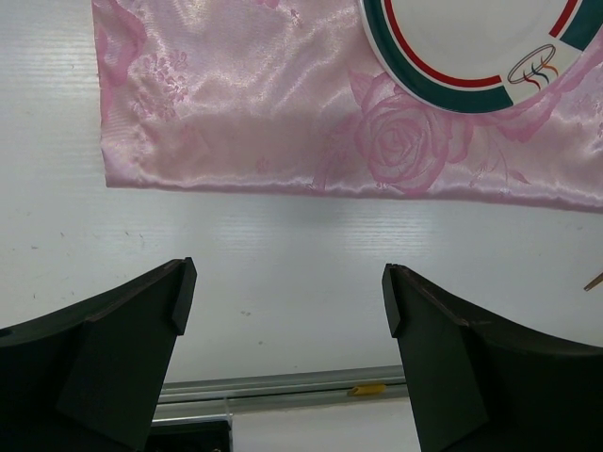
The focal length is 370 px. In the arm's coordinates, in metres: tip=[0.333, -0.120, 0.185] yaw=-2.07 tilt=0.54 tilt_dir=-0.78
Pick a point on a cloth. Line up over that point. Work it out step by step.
Cloth: pixel (267, 96)
Going straight down, the gripper lands at: (262, 178)
Offset right in the image ≈ 0.005 m
Offset up in the image ≈ 0.062 m
Image right, in the arm's axes = (cos(yaw), sin(yaw)) = (cos(-2.07), sin(-2.07)) = (-0.479, -0.878)
Image up, in the arm's axes = (-sin(yaw), cos(yaw)) = (0.878, -0.479)
Move = offset right · image right + offset up · image up = 0.005 · (-0.479, -0.878) + 0.062 · (0.878, -0.479) = (0.052, -0.034) m
Goal = tip + move = (0.333, -0.120) + (0.052, -0.034) = (0.385, -0.154) m
Distance to move = √(0.052² + (-0.034)²) = 0.062 m
Lined up to begin with (within 0.02 m)? 0.062 ≥ 0.02, so no
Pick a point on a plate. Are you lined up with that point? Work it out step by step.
Plate: pixel (465, 56)
Going straight down, the gripper lands at: (262, 178)
Offset right in the image ≈ 0.161 m
Offset up in the image ≈ 0.092 m
Image right, in the arm's axes = (cos(yaw), sin(yaw)) = (cos(-2.07), sin(-2.07)) = (-0.479, -0.878)
Image up, in the arm's axes = (-sin(yaw), cos(yaw)) = (0.878, -0.479)
Move = offset right · image right + offset up · image up = 0.161 · (-0.479, -0.878) + 0.092 · (0.878, -0.479) = (0.004, -0.185) m
Goal = tip + move = (0.333, -0.120) + (0.004, -0.185) = (0.337, -0.305) m
Distance to move = √(0.004² + (-0.185)²) = 0.185 m
Lined up (within 0.02 m)? 0.185 ≥ 0.02, so no
